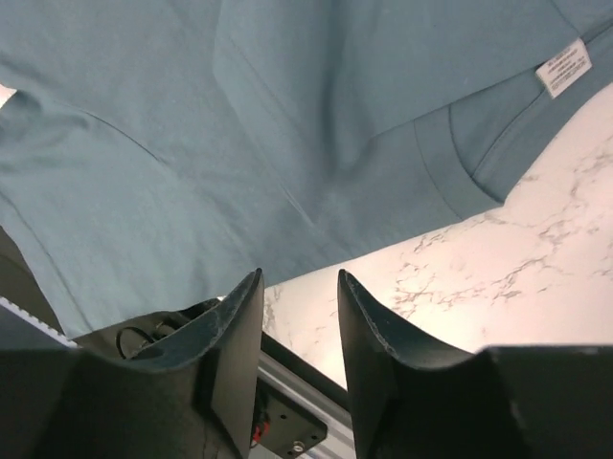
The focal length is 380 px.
the point at column 185, row 274 distance from lens: 12.7 inches
3D distance between the point at column 442, row 390 and the point at column 185, row 274: 11.9 inches
the point at column 362, row 91 depth (from camera): 9.3 inches
farther object (the point at column 427, row 225 | the point at column 442, row 390): The point at column 427, row 225
